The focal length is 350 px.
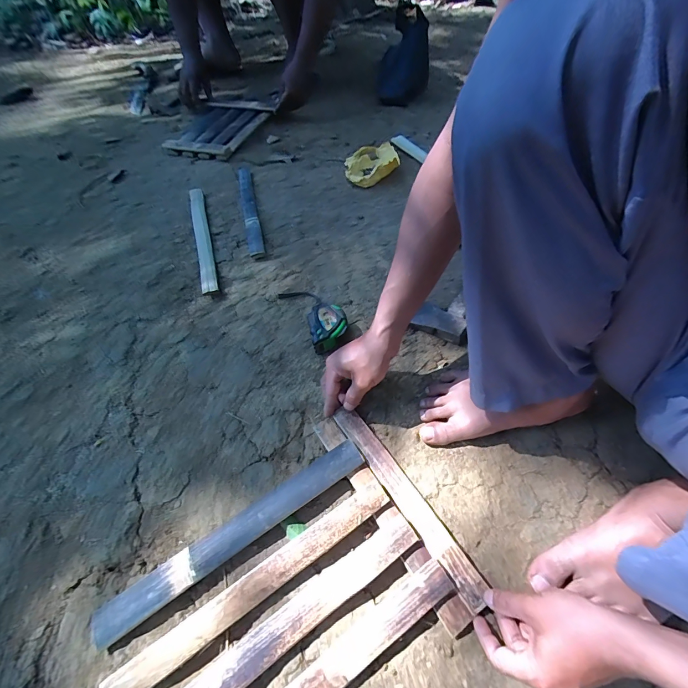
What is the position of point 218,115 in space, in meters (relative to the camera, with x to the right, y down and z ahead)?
(-0.402, -0.732, 1.112)

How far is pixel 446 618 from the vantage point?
0.382 metres

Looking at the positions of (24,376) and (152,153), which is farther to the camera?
(152,153)

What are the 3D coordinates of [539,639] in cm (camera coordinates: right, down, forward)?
(17.9, 27.1, 31.8)

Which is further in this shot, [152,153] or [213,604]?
[152,153]

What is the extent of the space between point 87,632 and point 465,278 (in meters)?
0.551

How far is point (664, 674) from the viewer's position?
0.261 m

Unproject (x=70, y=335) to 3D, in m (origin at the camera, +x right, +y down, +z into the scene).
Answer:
(-0.494, -0.016, 0.628)

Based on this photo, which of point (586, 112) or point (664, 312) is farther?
point (664, 312)

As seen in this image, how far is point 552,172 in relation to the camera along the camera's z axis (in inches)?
8.03

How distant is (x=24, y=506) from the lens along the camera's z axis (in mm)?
475

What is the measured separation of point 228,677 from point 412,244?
504 mm

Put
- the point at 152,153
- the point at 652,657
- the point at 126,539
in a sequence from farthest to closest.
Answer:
the point at 152,153 > the point at 126,539 > the point at 652,657

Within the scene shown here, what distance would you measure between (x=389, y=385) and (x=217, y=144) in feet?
2.835

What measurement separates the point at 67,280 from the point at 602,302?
2.917 feet

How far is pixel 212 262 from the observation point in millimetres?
704

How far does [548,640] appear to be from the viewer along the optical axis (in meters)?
0.313

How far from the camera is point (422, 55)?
1.150 meters

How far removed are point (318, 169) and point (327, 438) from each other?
2.403 feet

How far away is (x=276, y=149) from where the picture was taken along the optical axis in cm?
100.8

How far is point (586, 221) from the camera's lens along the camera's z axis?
0.220m

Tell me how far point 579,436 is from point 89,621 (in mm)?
654

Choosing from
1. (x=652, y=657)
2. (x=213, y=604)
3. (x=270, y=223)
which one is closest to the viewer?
(x=652, y=657)
